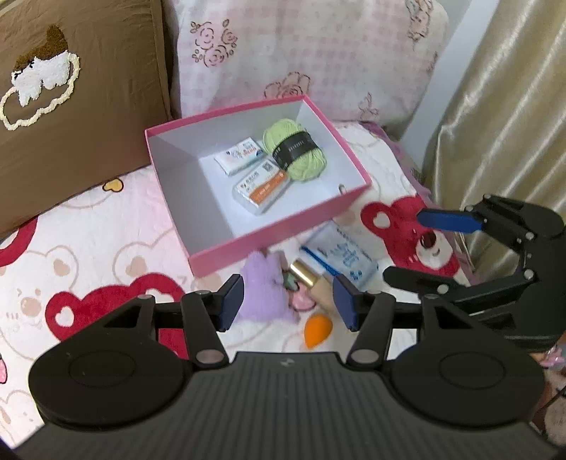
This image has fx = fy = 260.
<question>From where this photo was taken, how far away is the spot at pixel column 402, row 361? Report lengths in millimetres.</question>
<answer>I'd say 56 millimetres.</answer>
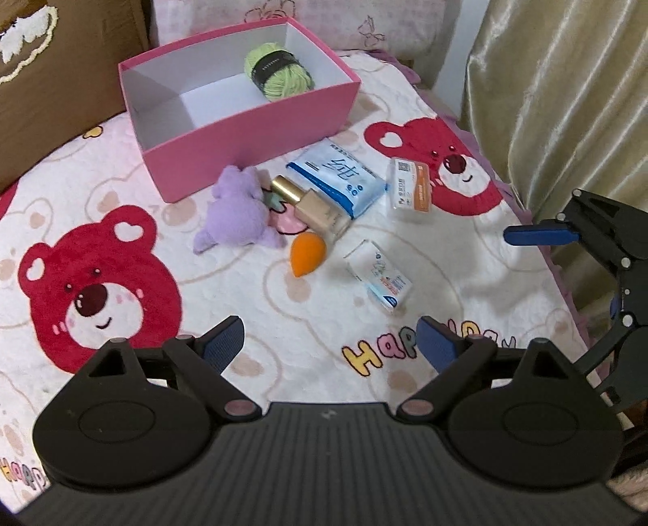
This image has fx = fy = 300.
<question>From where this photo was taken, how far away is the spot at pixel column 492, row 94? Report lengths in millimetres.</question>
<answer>I'd say 645 millimetres.</answer>
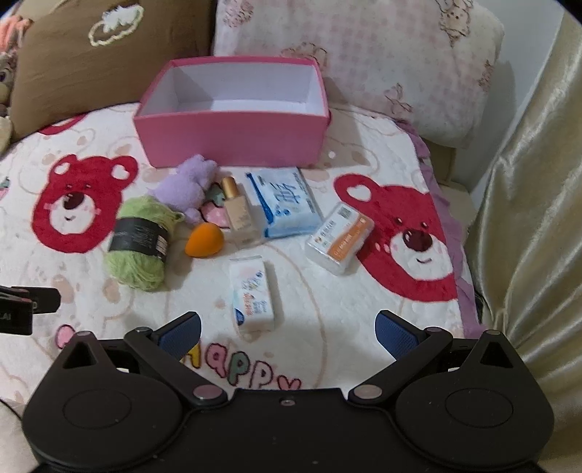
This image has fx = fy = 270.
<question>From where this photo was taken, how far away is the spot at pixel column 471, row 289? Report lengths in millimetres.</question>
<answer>I'd say 345 millimetres.</answer>
